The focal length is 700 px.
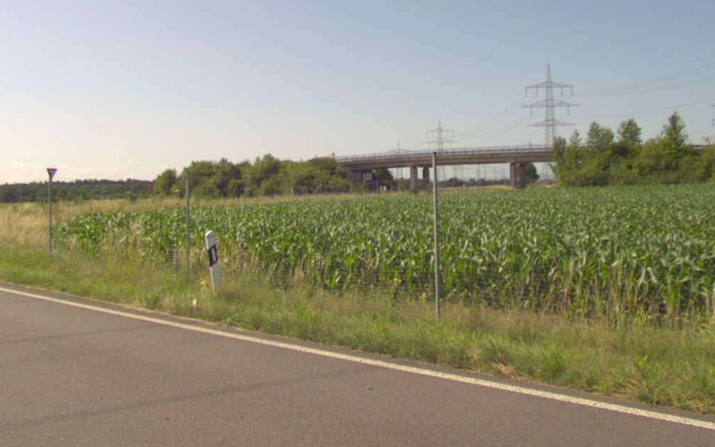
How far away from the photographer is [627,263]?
1119cm

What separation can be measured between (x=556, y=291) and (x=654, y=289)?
154 centimetres

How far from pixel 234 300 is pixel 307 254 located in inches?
208

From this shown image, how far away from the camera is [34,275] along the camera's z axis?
1254 centimetres

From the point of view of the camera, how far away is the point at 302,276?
14065 millimetres

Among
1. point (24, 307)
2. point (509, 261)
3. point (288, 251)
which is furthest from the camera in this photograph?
point (288, 251)

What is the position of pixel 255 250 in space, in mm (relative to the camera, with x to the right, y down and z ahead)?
(-2181, 559, 14903)

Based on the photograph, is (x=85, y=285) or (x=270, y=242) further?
(x=270, y=242)

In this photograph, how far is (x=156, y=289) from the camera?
38.4 ft

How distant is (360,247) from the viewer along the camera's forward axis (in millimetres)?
14072

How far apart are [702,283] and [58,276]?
11.4 meters

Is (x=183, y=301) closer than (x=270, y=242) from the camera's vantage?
Yes

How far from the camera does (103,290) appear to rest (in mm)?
11227

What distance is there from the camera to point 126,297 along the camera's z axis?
10472mm

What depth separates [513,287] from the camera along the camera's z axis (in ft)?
38.8

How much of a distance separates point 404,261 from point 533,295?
2.38 metres

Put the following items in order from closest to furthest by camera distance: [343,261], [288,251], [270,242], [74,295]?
[74,295] < [343,261] < [288,251] < [270,242]

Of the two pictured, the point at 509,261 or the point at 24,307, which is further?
the point at 509,261

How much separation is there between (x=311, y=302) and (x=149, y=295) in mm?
2501

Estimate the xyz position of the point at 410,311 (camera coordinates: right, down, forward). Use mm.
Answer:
(802, 1291, 10749)

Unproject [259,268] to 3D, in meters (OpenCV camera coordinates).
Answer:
(-2.00, 0.88, 14.24)

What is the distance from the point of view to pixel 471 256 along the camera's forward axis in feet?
40.1

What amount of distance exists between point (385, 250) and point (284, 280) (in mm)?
2162
